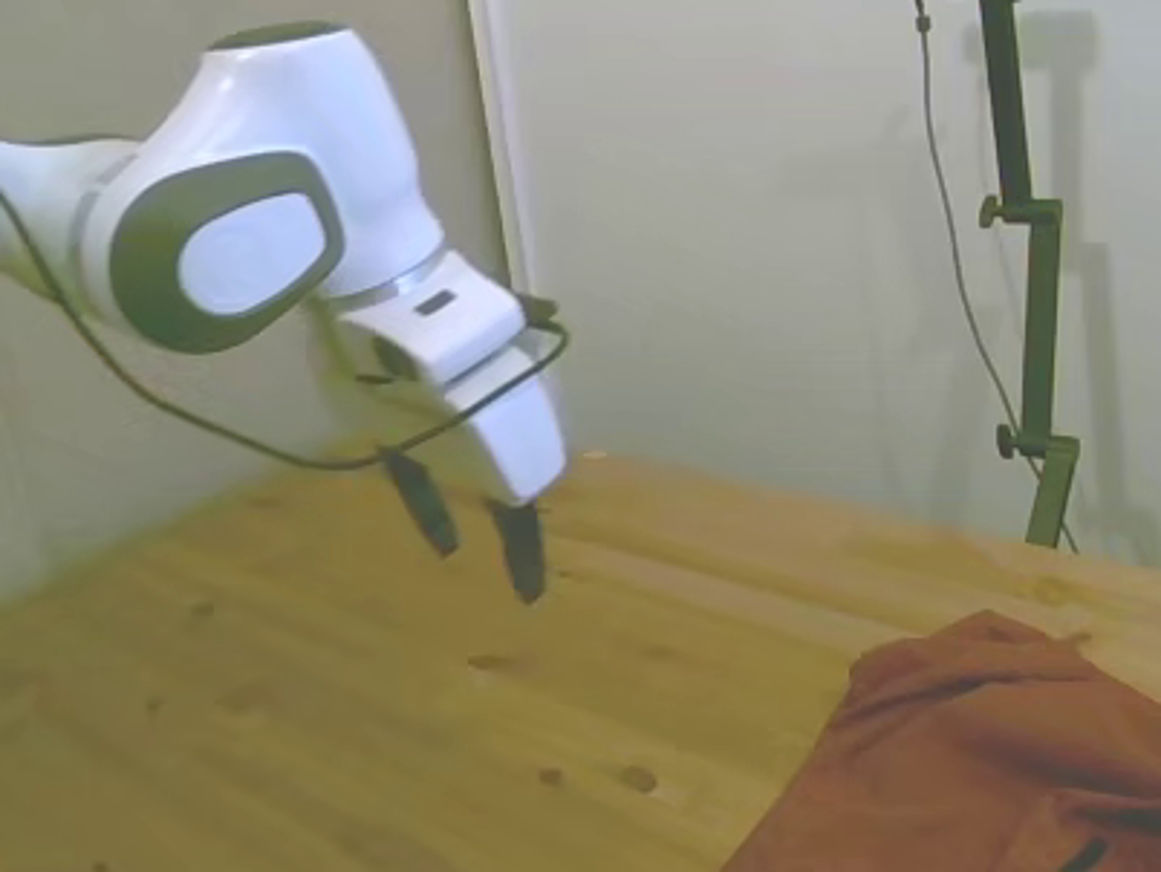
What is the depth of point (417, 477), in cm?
71.6
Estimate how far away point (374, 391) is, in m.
0.669
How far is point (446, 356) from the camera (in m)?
0.562
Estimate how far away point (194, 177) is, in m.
0.509
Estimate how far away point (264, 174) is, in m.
0.521
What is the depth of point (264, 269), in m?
0.524
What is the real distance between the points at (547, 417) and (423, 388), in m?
0.065
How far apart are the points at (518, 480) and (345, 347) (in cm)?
11.4
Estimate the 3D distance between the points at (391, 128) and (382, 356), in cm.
11.5
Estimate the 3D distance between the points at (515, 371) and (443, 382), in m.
0.039
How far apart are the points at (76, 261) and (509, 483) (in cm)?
23.2
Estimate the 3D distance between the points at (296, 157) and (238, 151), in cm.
2.6
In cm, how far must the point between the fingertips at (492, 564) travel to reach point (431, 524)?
4.7
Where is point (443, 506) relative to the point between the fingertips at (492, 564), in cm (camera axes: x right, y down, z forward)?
-3.3, -3.2, 1.9
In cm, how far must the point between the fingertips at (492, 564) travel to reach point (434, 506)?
5.2
